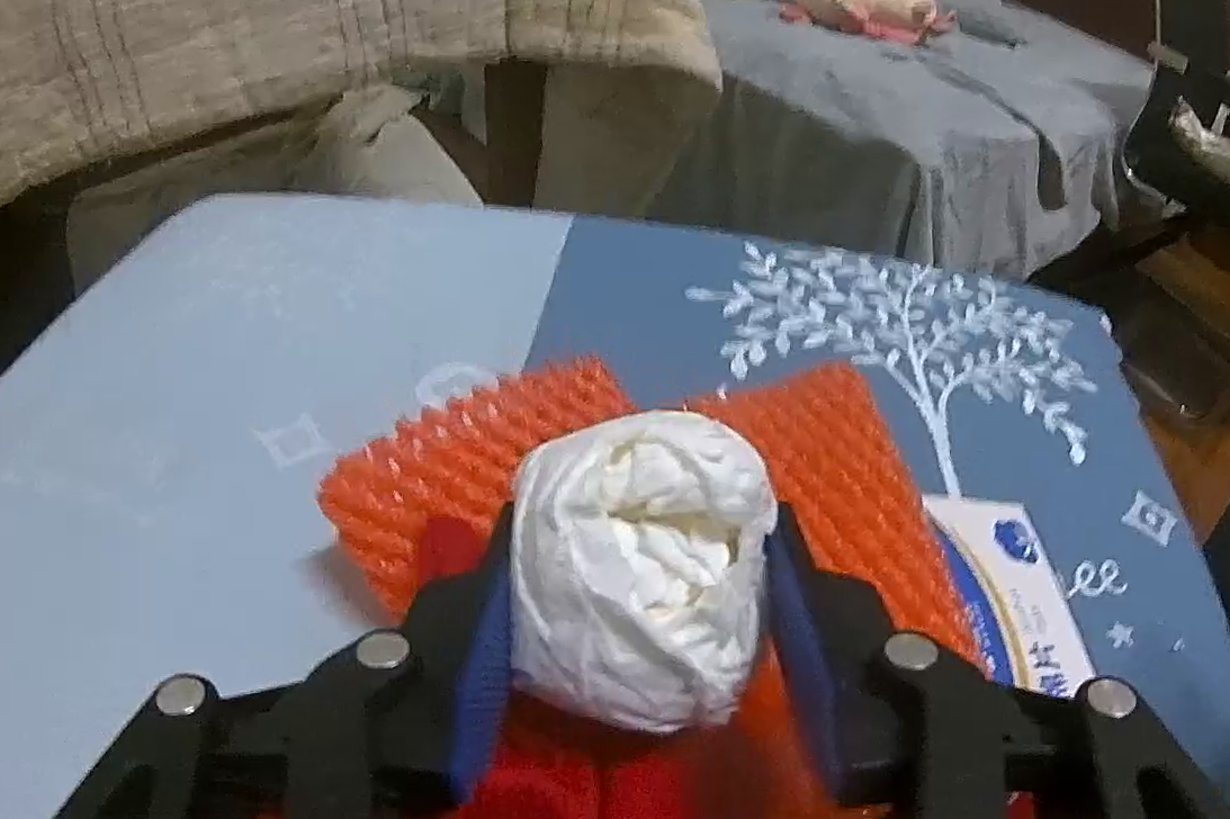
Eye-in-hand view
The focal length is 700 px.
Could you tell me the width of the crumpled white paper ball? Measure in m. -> 0.040 m.
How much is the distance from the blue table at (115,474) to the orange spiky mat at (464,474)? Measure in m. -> 0.160 m.
